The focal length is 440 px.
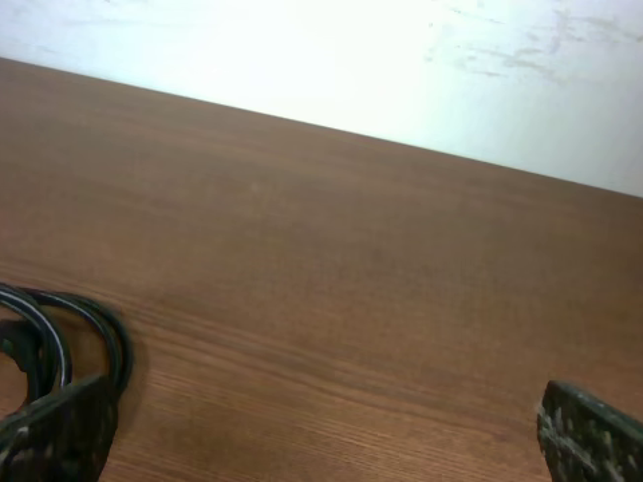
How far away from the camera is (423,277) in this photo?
1.252 feet

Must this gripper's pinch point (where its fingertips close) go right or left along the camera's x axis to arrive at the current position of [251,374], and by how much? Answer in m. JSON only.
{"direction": "left", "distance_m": 0.047}

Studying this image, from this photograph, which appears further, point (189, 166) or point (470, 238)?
point (189, 166)

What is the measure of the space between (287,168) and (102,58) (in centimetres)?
35.3

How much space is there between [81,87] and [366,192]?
0.433 metres

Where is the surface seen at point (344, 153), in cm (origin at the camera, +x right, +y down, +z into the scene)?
(3.0, -11.3, 55.8)

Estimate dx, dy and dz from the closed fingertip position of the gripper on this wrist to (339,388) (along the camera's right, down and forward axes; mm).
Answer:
(10, 61, 186)

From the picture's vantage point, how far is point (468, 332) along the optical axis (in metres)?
0.337

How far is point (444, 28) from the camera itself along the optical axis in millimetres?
518

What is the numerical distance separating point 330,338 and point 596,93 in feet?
1.534

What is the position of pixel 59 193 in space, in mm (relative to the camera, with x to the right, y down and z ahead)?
(-244, -44, 408)

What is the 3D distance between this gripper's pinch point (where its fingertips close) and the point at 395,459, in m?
0.183

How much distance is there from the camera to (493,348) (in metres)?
0.326

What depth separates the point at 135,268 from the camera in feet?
1.125

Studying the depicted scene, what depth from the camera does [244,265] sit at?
1.191ft

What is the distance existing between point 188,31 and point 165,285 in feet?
1.339

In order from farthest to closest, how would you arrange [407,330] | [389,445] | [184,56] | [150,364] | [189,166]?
1. [184,56]
2. [189,166]
3. [407,330]
4. [150,364]
5. [389,445]

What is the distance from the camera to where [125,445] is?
0.771 feet

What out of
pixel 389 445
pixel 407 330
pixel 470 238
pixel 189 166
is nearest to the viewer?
pixel 389 445

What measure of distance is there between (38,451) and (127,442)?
190 mm

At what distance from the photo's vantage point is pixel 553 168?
0.587 meters

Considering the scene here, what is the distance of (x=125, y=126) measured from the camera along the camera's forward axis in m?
0.535

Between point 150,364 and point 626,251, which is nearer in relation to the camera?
point 150,364

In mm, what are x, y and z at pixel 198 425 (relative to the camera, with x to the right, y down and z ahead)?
(-70, 105, 250)

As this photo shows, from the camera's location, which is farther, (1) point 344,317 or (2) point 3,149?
(2) point 3,149

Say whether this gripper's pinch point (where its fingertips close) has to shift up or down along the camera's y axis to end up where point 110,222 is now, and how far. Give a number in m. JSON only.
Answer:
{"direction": "up", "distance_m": 0.050}
